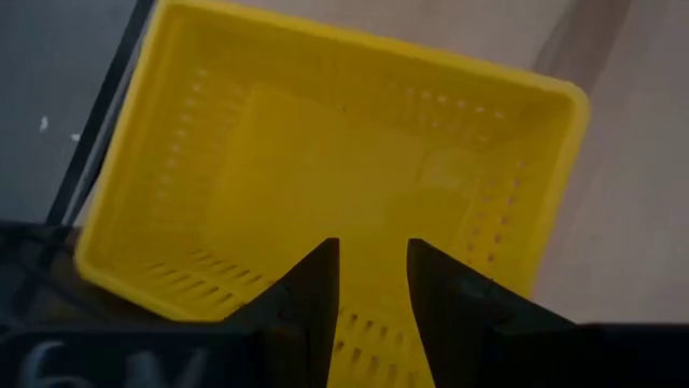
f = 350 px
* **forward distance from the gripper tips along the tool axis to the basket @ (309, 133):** 4.7 in
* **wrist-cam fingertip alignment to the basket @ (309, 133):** 1.3 in to the left, 0.7 in up
